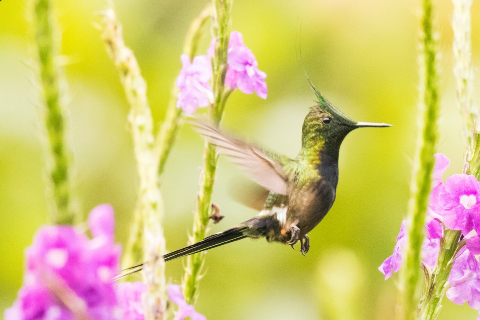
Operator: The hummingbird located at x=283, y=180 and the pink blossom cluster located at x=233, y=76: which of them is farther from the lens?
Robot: the hummingbird
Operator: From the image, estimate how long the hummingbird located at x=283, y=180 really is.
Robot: approx. 11.2 cm
